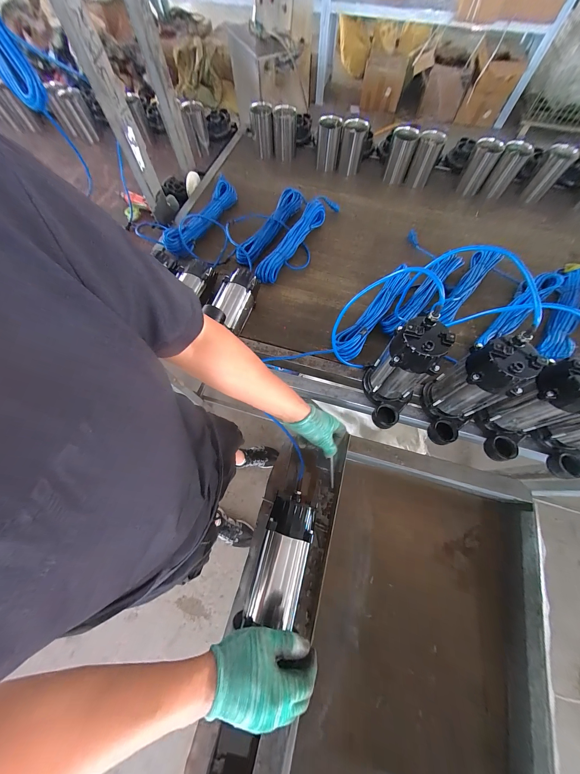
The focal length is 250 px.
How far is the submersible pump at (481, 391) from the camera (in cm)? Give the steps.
Opposite edges: (427, 434), (536, 350)
Actual size ≈ 28.8 cm
Size in the image = sqrt((536 - 427)^2 + (434 - 350)^2) = 138 px
Depth = focal length * actual size / size in the image = 250 * 28.8 / 138 = 52.2 cm
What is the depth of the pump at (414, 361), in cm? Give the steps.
Opposite edges: (451, 332), (372, 421)
Actual size ≈ 25.7 cm
Size in the image = sqrt((451 - 372)^2 + (421 - 332)^2) = 119 px
Depth = focal length * actual size / size in the image = 250 * 25.7 / 119 = 54.0 cm
